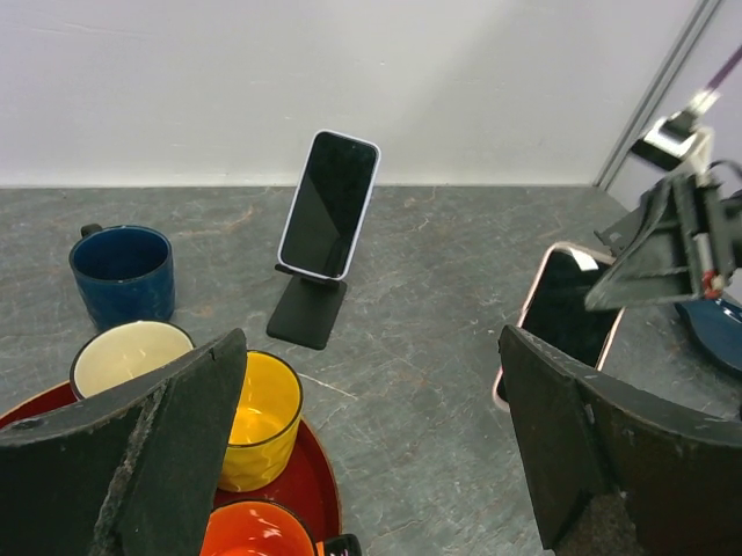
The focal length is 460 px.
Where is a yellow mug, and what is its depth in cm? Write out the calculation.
Position in the image: (271, 399)
Edges: (250, 490), (280, 360)
Size in pixels = sqrt((280 - 250)**2 + (490 - 360)**2) = 133 px
True size ~ 10.6 cm
Depth = focal length * true size / size in pixels = 460 * 10.6 / 133 = 36.7 cm
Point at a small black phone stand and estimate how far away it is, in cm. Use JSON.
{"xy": [303, 321], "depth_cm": 52.5}
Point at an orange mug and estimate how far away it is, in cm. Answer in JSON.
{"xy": [246, 527], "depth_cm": 30.7}
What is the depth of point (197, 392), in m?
0.109
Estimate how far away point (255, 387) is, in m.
0.402
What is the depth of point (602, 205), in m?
0.933
